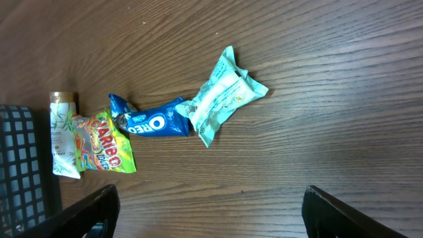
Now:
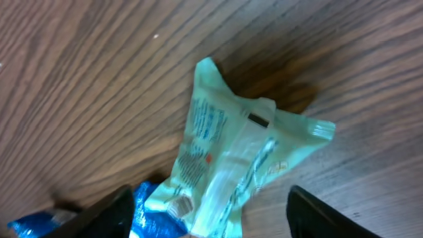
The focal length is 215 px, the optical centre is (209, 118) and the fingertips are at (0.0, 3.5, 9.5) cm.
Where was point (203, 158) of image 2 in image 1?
[211, 85]
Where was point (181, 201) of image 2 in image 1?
[193, 107]
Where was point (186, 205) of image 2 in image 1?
[194, 109]
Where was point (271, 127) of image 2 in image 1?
[241, 77]
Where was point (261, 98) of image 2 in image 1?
[244, 69]
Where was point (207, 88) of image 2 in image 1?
[226, 57]
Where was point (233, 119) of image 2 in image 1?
[229, 70]
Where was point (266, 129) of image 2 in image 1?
[239, 77]
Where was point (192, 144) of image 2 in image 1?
[209, 79]
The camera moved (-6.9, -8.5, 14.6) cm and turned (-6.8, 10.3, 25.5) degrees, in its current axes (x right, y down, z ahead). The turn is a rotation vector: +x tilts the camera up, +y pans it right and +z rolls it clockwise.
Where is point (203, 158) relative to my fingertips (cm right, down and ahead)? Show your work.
In image 1: (211, 85)
Lens distortion: small
With the camera's turn undone = (211, 85) rotated by (6.8, -10.3, -25.5) degrees = (152, 69)
Disparity in y = 69 - 158 = -89 px
Pixels from centre = 69 - 118 = -49 px
Depth = (focal length × move down - pixels from centre × move ahead) / disparity = (215 × (-8.5) - (-49) × 14.6) / (-89) = (-1827.5 - (-715.4)) / (-89) = -1112.1 / (-89) = 12.5 cm
Right of the camera = (x - centre x) × depth / focal length = (203 - 209) × 12.5 / 215 = -0.3 cm
Down from the camera = (y - centre y) × depth / focal length = (158 - 118) × 12.5 / 215 = 2.3 cm
Offset = (right, down, depth) - fingertips = (-0.3, 2.3, 12.5) - (0.0, 3.5, 9.5) = (-0.3, -1.2, 3.0) cm
Would closing now pinch that exact spot? no
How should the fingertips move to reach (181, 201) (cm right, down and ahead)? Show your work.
In image 1: (193, 107)
Lens distortion: small
With the camera's turn undone = (193, 107) rotated by (6.8, -10.3, -25.5) degrees = (145, 98)
Disparity in y = 98 - 201 = -103 px
Pixels from centre = 98 - 118 = -20 px
Depth = (focal length × move down - pixels from centre × move ahead) / disparity = (215 × (-8.5) - (-20) × 14.6) / (-103) = (-1827.5 - (-292)) / (-103) = -1535.5 / (-103) = 14.9 cm
Right of the camera = (x - centre x) × depth / focal length = (181 - 209) × 14.9 / 215 = -1.9 cm
Down from the camera = (y - centre y) × depth / focal length = (201 - 118) × 14.9 / 215 = 5.8 cm
Offset = (right, down, depth) - fingertips = (-1.9, 5.8, 14.9) - (0.0, 3.5, 9.5) = (-1.9, 2.3, 5.4) cm
Would closing now pinch that exact spot? no
